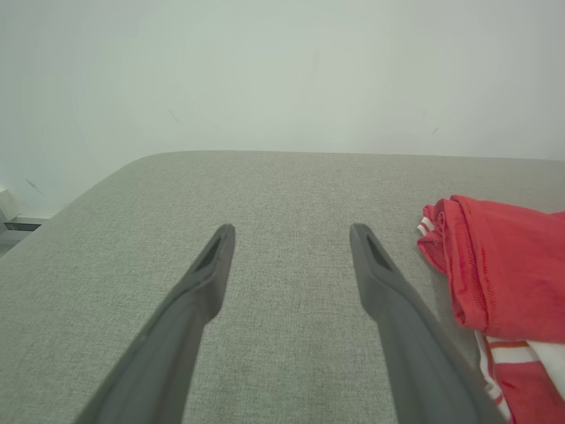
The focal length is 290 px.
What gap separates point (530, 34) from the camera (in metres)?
0.528

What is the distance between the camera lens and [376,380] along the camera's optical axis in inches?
6.97

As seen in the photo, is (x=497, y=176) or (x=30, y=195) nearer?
(x=497, y=176)

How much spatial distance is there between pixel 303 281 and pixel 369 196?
15.6 cm

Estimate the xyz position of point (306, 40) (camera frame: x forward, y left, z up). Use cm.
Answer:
(58.1, -5.0, 34.4)

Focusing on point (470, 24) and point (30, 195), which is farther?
point (30, 195)

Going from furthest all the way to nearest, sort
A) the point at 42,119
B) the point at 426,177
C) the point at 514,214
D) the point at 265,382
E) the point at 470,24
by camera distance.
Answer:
the point at 42,119, the point at 470,24, the point at 426,177, the point at 514,214, the point at 265,382

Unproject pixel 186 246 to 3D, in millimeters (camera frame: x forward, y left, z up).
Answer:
(283, 94, -34)

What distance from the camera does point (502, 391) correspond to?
6.17 inches

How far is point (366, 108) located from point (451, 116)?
0.189 metres

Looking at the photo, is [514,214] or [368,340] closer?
[368,340]

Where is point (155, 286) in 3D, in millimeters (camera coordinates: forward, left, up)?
(244, 109, -64)

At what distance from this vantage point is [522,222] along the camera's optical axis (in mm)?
226

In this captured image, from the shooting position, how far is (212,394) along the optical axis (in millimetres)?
176

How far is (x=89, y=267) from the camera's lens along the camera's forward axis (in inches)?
10.61

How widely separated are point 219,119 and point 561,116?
2.513 ft

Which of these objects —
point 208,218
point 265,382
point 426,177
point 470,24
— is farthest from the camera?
point 470,24

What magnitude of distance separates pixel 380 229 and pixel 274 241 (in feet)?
0.357

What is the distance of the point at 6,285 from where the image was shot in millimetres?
261

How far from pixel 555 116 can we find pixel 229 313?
2.625ft

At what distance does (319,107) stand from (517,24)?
1.339 feet

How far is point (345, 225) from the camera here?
296mm

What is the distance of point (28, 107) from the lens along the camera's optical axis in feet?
2.286
